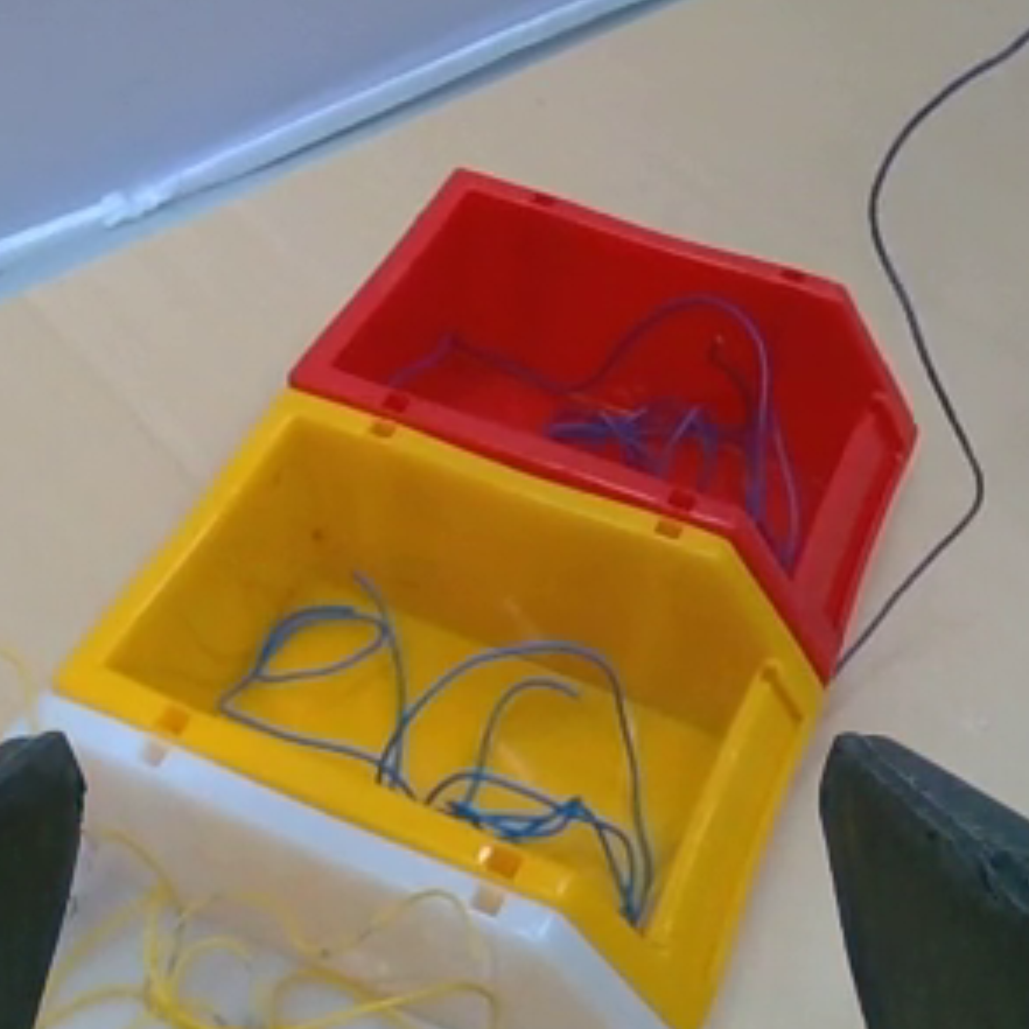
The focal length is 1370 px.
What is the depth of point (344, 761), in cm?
41.5
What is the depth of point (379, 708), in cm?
42.7
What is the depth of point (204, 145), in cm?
59.8
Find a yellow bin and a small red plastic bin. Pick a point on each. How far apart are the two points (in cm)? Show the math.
Yellow bin: pixel (481, 554), depth: about 41.4 cm
Small red plastic bin: pixel (568, 344), depth: about 49.6 cm
Offset across the image: about 8.5 cm
Depth offset = 49.6 - 41.4 = 8.2 cm
Distance = sqrt(offset across the image^2 + depth offset^2) = sqrt(8.5^2 + 8.2^2) = 11.8 cm
